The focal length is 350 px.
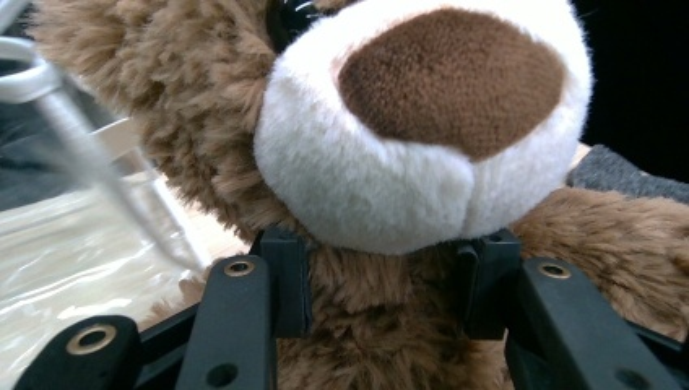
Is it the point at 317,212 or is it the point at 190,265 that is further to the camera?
the point at 190,265

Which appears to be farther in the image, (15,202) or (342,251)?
(15,202)

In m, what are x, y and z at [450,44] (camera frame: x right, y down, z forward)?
(0.021, -0.029, 0.068)

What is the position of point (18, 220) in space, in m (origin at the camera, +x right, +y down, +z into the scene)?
(-0.329, 0.025, 0.354)

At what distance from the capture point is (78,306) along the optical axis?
28.5cm

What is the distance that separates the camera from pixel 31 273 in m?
0.307

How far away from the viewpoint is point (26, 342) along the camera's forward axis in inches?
10.28

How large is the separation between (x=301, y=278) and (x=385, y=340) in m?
0.028

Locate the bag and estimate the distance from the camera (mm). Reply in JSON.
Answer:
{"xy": [73, 244], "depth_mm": 333}

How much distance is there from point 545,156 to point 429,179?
0.025 meters

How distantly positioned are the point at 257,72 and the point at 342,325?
6.5cm

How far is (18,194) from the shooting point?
1.312 meters

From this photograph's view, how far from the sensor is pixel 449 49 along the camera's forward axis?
0.068 m

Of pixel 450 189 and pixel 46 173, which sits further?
pixel 46 173

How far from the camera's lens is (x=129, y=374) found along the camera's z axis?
0.056 metres

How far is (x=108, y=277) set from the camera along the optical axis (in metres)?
0.308

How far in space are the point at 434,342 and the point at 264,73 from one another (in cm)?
7.6

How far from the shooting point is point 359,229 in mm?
82
